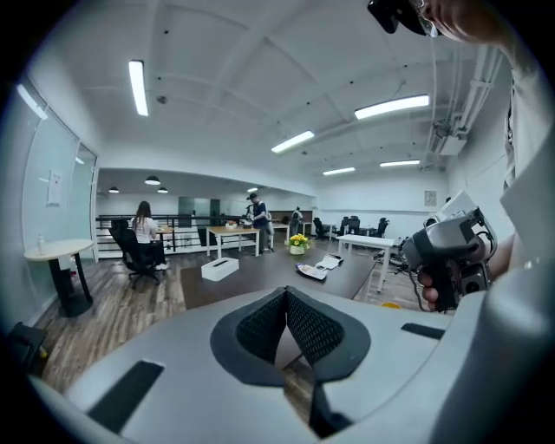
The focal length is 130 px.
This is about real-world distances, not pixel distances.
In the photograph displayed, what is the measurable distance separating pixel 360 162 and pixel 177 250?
7.074m

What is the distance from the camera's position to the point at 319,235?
6.388 meters

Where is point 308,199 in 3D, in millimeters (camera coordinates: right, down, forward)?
(1284, -1255, 6828)

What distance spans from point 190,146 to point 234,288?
13.261 ft

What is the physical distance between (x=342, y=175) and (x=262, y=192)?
14.348 ft

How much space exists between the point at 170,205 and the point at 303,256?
6.459 m

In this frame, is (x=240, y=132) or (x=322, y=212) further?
(x=322, y=212)

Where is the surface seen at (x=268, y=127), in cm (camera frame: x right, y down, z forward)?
(-46.0, -281.7, 335.4)

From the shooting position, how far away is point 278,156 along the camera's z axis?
492.2cm

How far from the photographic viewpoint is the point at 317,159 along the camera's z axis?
5160 millimetres

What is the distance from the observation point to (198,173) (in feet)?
10.298

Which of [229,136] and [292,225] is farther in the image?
[292,225]

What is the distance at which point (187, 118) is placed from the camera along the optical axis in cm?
250.7

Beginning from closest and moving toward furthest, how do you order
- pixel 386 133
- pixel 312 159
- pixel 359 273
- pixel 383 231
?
pixel 359 273 → pixel 386 133 → pixel 383 231 → pixel 312 159

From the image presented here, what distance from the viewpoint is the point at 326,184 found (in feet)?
21.243

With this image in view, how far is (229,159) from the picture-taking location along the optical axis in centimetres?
369.5

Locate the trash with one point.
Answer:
(318,267)

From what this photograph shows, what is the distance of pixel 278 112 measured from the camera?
2.800 metres
